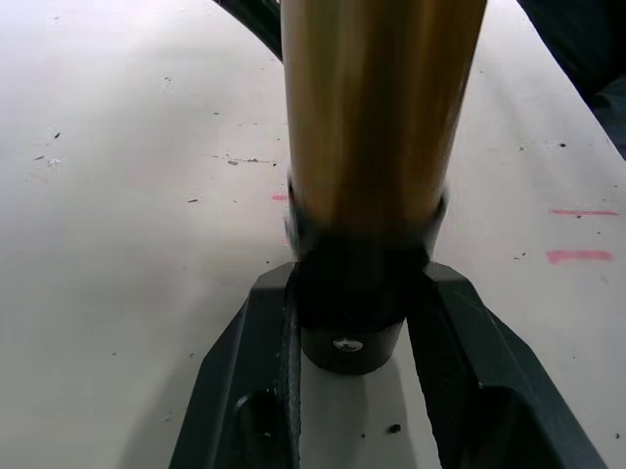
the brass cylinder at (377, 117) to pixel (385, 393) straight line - 2.7 inches
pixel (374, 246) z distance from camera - 2.8 inches
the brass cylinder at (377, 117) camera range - 2.2 inches
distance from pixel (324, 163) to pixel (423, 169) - 0.6 inches
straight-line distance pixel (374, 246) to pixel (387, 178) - 0.6 inches
